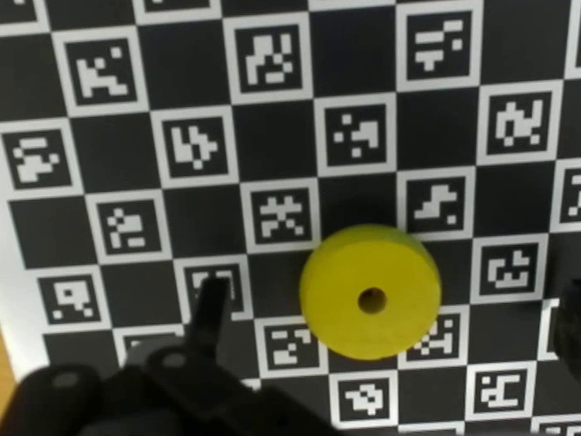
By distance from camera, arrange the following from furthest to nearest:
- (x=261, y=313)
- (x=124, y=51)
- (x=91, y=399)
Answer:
(x=261, y=313) > (x=124, y=51) > (x=91, y=399)

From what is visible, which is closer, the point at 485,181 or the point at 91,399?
the point at 91,399

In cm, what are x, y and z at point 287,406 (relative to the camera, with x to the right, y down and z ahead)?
(0.0, 2.9, 9.4)

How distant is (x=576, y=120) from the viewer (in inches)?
5.88

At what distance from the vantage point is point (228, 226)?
0.158 m

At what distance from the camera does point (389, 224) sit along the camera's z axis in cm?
15.9

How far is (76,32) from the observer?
13.9cm

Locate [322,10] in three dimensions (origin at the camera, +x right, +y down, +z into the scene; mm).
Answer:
(7, -47, 139)

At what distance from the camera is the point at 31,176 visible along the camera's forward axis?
0.152 meters

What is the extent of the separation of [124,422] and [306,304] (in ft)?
0.195

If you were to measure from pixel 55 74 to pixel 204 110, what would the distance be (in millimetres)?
36

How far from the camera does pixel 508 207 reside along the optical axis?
15.8cm

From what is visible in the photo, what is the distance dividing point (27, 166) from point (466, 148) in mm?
109

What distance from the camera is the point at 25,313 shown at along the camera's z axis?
16.6 cm

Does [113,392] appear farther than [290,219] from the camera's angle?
No

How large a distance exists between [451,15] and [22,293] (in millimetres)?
130

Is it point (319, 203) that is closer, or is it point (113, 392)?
point (113, 392)

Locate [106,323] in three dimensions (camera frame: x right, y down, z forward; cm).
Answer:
(-5.1, 2.9, 16.8)

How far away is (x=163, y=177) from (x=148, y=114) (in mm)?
16

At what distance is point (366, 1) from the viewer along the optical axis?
138 millimetres

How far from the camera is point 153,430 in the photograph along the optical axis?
0.113 meters

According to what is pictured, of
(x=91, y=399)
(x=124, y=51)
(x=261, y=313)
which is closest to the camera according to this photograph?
(x=91, y=399)

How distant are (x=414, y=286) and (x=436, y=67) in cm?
5.4
